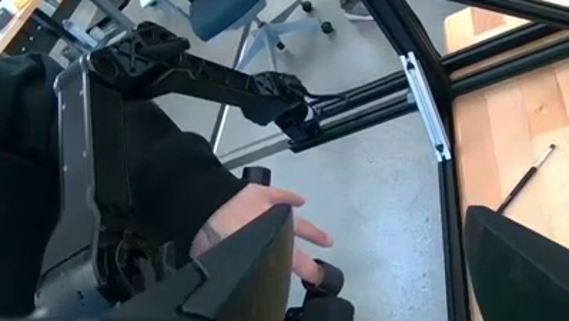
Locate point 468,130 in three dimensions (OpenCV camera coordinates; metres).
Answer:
(0.251, -0.041, 0.606)

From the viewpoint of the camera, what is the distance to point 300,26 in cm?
272.3

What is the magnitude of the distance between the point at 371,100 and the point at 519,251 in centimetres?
70.1

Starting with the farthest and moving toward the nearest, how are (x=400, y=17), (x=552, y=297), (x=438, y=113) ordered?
(x=438, y=113) → (x=400, y=17) → (x=552, y=297)

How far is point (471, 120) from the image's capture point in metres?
0.613

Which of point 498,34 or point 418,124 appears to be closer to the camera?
point 498,34

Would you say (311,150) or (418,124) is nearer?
(418,124)

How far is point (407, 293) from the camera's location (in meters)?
1.452

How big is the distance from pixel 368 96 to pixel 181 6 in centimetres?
239.3

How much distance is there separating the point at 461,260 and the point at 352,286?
3.701 feet

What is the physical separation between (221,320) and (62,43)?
4.279 metres

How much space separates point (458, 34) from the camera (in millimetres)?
718

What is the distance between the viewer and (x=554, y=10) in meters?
0.523

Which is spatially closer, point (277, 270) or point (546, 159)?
point (277, 270)

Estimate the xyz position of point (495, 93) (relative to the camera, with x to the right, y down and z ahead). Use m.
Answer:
(0.293, -0.093, 0.610)

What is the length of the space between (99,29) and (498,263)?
4496mm

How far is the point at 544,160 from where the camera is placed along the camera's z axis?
0.511 metres

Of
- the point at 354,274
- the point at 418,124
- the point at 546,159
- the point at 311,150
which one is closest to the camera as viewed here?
the point at 546,159

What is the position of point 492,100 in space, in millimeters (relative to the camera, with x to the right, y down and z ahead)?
(288, -83, 608)

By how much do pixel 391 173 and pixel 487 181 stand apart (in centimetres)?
122.7

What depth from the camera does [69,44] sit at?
385.3 cm

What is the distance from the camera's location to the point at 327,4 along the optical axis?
2.834 metres

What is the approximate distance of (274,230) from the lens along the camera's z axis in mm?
91
